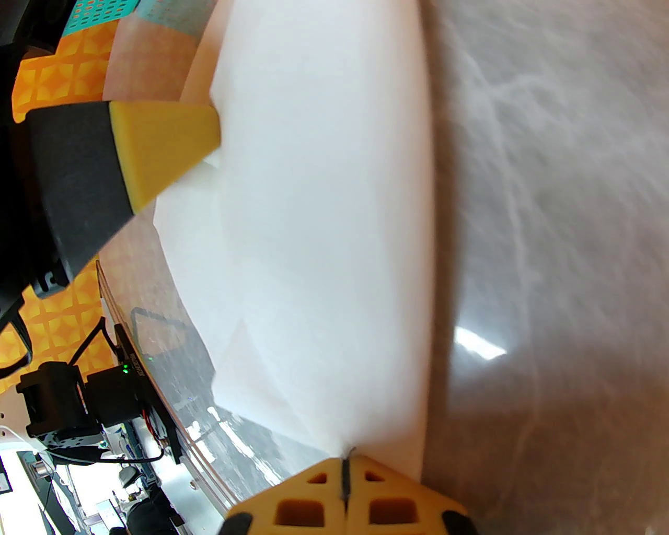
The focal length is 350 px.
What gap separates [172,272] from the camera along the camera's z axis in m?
0.163

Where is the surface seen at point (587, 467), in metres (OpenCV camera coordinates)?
(0.046, 0.033, 0.045)

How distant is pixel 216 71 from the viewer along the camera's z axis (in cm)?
9.6

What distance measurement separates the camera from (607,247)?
0.040 metres

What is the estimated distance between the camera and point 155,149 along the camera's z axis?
0.083m

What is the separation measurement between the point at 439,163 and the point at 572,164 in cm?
2.4

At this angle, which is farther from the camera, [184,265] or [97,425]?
[97,425]

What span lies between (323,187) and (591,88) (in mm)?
58

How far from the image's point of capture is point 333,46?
0.210ft

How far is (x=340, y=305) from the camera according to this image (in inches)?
3.17

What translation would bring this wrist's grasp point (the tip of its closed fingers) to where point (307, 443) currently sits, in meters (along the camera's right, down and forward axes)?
(-0.013, 0.001, 0.016)

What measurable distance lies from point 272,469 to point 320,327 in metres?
0.087

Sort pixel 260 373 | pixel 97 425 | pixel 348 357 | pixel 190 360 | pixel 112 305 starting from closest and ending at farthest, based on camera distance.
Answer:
pixel 348 357
pixel 260 373
pixel 190 360
pixel 97 425
pixel 112 305

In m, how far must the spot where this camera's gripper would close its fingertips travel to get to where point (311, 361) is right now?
0.031

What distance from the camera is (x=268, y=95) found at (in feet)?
0.263

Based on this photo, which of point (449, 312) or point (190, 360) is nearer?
point (449, 312)

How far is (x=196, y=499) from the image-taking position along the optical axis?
305 mm

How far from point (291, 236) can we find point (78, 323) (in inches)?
26.20

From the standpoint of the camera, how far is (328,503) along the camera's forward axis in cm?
6.5

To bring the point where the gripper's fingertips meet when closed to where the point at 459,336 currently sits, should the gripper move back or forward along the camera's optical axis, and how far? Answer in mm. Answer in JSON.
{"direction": "back", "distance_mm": 28}

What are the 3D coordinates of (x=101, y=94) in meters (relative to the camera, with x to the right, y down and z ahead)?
(-0.390, -0.316, 0.394)

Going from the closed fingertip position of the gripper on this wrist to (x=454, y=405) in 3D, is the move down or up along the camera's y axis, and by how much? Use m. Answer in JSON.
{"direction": "up", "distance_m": 0.025}

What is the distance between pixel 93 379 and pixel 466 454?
37.1 centimetres

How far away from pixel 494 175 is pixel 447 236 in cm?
1.4

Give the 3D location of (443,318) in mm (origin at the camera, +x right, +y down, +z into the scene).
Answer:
(19, 6, 64)

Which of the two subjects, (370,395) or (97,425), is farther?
(97,425)

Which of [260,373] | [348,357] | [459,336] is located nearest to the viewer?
[459,336]
